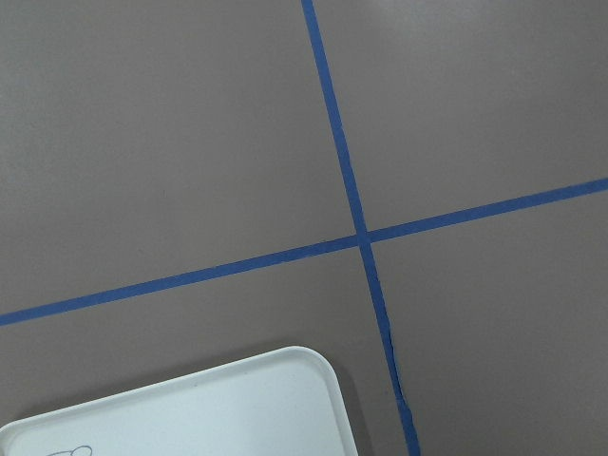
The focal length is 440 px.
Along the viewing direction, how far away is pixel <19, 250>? It's 404 millimeters away.
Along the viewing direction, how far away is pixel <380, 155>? It's 389 millimeters away.
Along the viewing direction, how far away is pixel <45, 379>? It's 387 millimeters away.
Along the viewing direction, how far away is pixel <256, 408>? It's 369 millimeters away.
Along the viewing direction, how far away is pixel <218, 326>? It's 381 millimeters away.
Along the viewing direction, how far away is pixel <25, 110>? It's 421 millimeters away.
